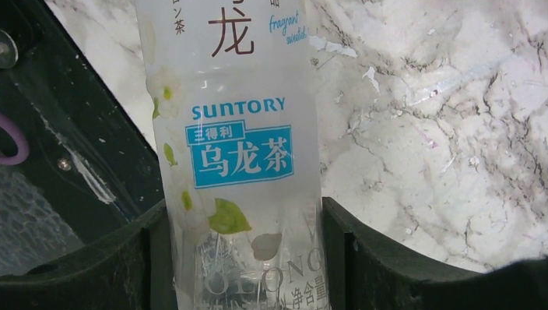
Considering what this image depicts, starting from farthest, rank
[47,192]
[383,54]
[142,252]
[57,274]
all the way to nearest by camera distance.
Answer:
[47,192] > [383,54] > [142,252] > [57,274]

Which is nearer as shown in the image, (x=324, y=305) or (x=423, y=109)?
(x=324, y=305)

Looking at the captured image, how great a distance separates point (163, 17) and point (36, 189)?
11.26 inches

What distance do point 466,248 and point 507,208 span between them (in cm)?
4.5

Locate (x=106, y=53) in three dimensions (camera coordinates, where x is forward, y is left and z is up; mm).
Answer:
(247, 125, 76)

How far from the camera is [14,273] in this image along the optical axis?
14.10 inches

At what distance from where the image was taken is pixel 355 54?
228 mm

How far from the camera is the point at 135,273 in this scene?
8.5cm

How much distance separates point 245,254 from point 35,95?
25.8 cm

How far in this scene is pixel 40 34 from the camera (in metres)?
0.246

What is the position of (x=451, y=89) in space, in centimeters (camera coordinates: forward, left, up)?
(22.9, -11.9, 4.4)

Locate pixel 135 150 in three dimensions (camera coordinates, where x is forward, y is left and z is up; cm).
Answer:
(27.8, 11.6, 0.4)

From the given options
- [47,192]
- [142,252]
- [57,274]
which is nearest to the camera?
[57,274]

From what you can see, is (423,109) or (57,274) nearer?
(57,274)

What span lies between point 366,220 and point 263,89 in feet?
0.675

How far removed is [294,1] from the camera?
0.111m

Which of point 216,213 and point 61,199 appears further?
point 61,199

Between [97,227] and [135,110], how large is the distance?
0.130m

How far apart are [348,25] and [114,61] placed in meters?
0.170

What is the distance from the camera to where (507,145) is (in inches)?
9.45

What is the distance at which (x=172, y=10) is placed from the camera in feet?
0.332

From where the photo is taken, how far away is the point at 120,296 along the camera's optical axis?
7.6 centimetres

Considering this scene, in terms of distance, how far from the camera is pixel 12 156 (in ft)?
0.958
